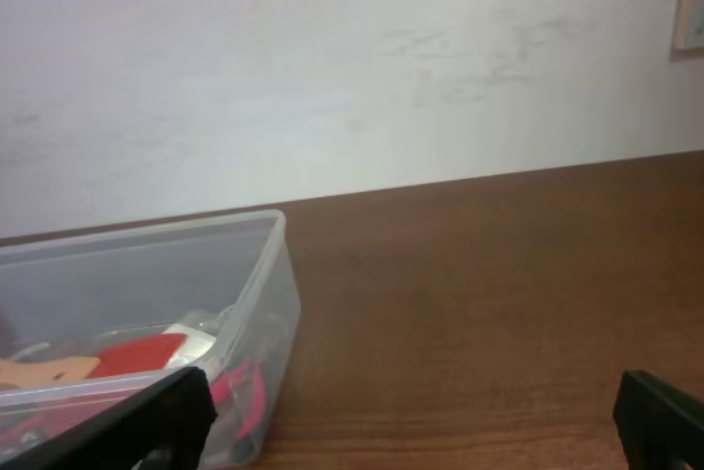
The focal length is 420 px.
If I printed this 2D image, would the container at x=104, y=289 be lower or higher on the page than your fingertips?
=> The container at x=104, y=289 is higher in the 2D image.
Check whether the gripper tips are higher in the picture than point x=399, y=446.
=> Yes.
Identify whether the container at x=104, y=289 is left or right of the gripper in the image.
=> To center on the container at x=104, y=289, the arm must translate left.
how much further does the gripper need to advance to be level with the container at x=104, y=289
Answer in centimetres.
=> Depth-wise, along the approach, the container at x=104, y=289 lies in front of the fingers by 26.0 cm.
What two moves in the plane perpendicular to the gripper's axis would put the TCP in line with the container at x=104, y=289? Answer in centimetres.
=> The alignment correction needed for the container at x=104, y=289 in the gripper's own frame is 28.6 cm left and 13.8 cm down.
